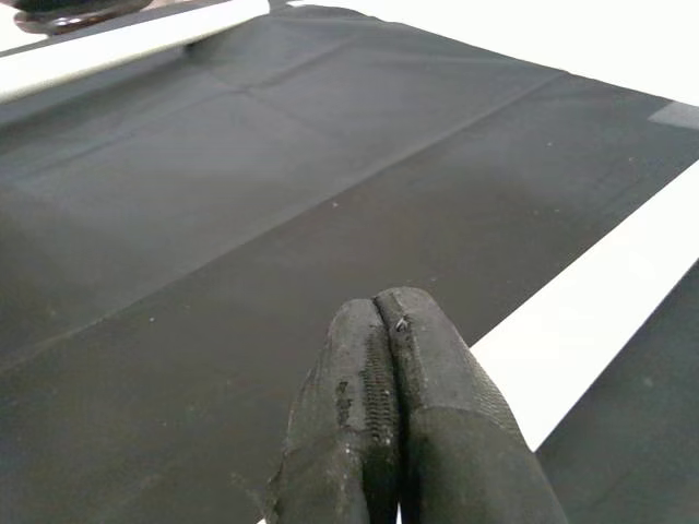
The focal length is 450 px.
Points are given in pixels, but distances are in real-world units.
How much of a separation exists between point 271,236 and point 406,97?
220 millimetres

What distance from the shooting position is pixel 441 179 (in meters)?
0.34

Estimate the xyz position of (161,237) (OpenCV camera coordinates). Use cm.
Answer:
(-13.2, -1.7, 30.8)

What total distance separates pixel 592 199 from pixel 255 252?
0.754ft

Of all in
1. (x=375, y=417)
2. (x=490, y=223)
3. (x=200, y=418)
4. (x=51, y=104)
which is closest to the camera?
(x=375, y=417)

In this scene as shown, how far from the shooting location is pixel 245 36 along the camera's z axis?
0.56m

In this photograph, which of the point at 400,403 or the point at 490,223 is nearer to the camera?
the point at 400,403

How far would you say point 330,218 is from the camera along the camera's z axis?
31.3 centimetres

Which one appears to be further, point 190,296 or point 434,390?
point 190,296

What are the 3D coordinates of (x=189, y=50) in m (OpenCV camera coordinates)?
(-0.200, -0.260, 0.546)

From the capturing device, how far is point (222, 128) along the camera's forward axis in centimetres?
41.4

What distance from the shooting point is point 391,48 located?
508 mm

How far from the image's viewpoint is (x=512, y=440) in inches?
2.33

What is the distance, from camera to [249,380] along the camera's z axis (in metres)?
0.23

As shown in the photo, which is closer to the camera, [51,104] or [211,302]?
[211,302]

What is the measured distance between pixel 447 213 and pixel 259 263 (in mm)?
131

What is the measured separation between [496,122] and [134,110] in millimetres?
350

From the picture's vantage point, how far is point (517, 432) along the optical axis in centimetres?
6.1

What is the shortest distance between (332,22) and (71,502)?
22.38 inches

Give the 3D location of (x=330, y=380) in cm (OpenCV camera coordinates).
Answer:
(-0.3, 1.8, 6.8)

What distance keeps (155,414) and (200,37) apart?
507 mm

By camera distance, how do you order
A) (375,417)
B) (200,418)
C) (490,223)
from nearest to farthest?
(375,417)
(200,418)
(490,223)

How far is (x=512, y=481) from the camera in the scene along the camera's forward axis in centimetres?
5.4
